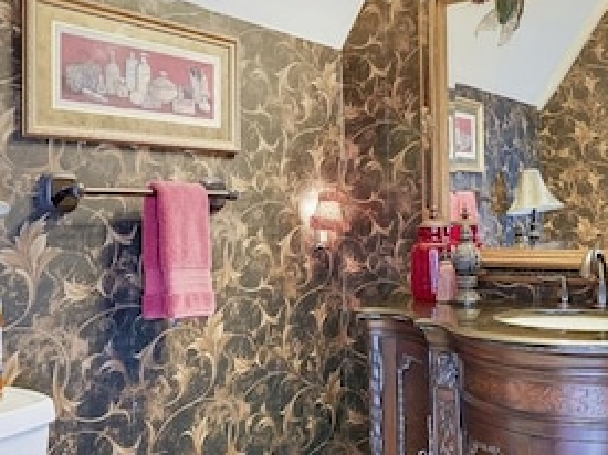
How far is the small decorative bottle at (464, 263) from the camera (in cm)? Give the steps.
Edge pixels: (465, 221), (465, 306)
Actual size ≈ 25.7 cm
Apparent size = 306 - 221 = 85 px
Focal length ≈ 720 px
Depth = focal length × actual size / apparent size = 720 × 25.7 / 85 = 217.7 cm
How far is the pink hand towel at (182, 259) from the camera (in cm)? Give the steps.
Edge pixels: (175, 180), (178, 319)
Actual size ≈ 37.4 cm
Apparent size = √((178 - 175)² + (319 - 180)²) = 139 px
Depth = focal length × actual size / apparent size = 720 × 37.4 / 139 = 193.7 cm
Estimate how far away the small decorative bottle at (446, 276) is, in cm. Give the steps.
Edge pixels: (446, 255), (446, 303)
Actual size ≈ 14.5 cm
Apparent size = 303 - 255 = 48 px
Depth = focal length × actual size / apparent size = 720 × 14.5 / 48 = 217.5 cm
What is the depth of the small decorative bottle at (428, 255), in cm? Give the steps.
Edge pixels: (437, 219), (415, 302)
Actual size ≈ 27.2 cm
Apparent size = √((437 - 415)² + (302 - 219)²) = 86 px
Depth = focal length × actual size / apparent size = 720 × 27.2 / 86 = 227.7 cm
